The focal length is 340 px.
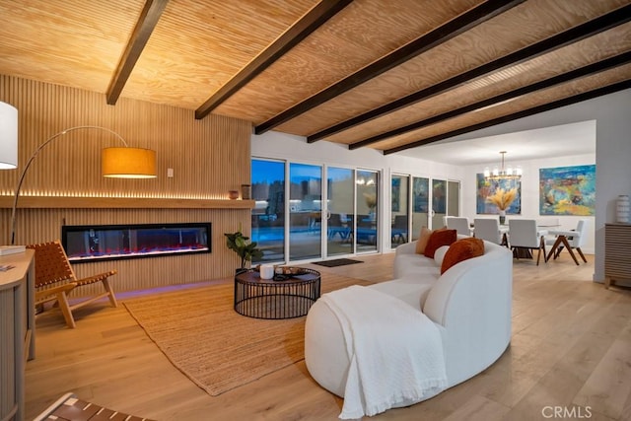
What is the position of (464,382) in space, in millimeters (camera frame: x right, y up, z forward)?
(957, -1100, 2162)

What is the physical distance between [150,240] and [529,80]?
5641 mm

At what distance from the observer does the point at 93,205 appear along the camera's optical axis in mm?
4156

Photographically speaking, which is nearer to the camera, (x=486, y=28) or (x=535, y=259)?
(x=486, y=28)

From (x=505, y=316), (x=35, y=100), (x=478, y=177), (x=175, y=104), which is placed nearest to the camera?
(x=505, y=316)

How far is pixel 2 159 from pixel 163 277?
3.27 metres

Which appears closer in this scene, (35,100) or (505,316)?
(505,316)

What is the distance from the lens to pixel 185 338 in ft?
9.44

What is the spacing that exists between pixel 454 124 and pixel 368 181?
2356 millimetres

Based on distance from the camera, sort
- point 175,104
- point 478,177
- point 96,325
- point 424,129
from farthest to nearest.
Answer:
point 478,177
point 424,129
point 175,104
point 96,325

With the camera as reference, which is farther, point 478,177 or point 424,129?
point 478,177

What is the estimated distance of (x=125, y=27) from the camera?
2953mm

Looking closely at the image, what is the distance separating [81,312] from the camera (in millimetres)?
3602

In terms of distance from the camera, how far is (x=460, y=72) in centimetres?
415

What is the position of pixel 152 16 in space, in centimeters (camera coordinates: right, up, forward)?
(-129, 154, 267)

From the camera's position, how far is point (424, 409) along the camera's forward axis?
1896mm

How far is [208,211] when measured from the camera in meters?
5.24

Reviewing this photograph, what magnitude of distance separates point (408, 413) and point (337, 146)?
6014mm

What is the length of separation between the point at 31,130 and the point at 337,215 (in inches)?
207

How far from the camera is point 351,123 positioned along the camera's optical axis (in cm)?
581

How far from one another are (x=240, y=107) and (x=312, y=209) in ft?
8.59

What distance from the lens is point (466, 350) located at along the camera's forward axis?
7.04 feet

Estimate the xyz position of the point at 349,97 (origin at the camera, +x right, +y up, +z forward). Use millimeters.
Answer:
(486, 1620, 4820)
